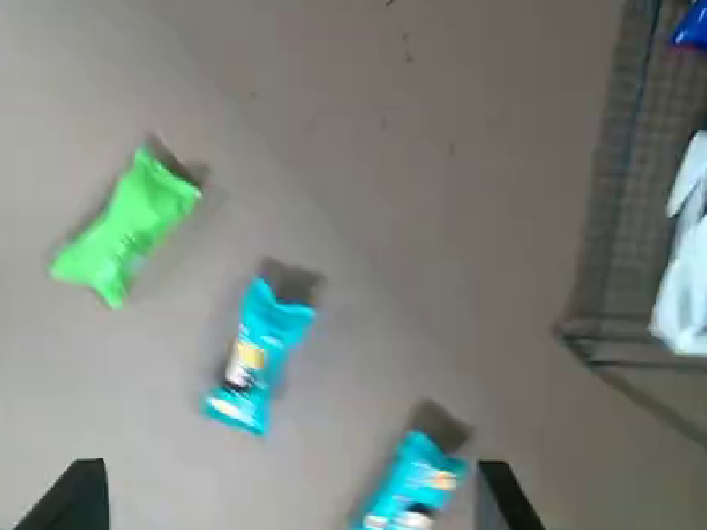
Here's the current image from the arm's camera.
### How much approach distance remains between the fingertips and the green packet? (Unit: centimeters)
33.1

### To grab the green packet, do I steer left or right?
left

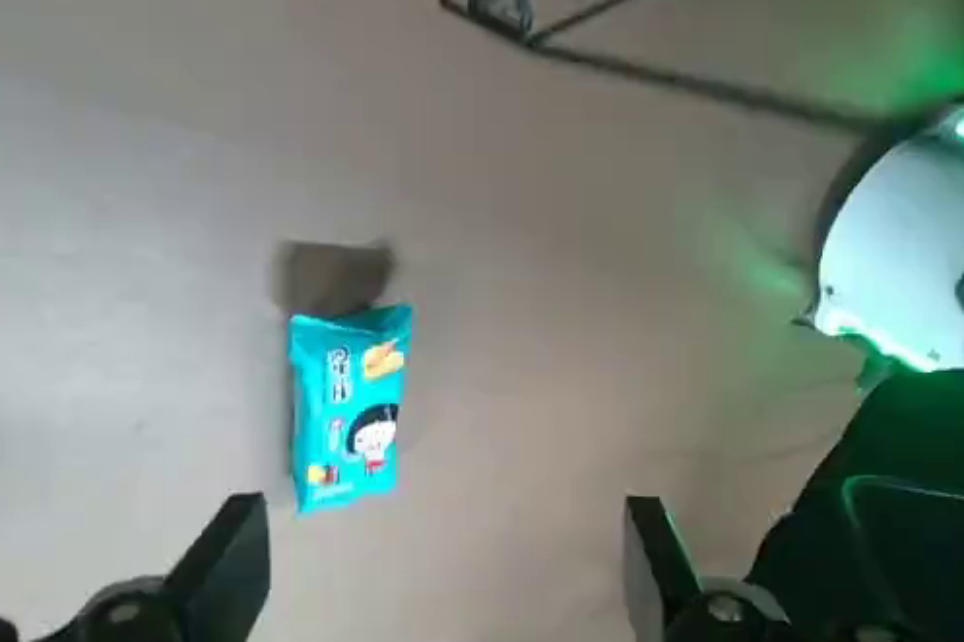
### How much approach distance remains between the fingertips and the cyan chips packet? (Unit: centimeters)
16.7

### To grab the cyan chips packet, do I steer left or right?
left

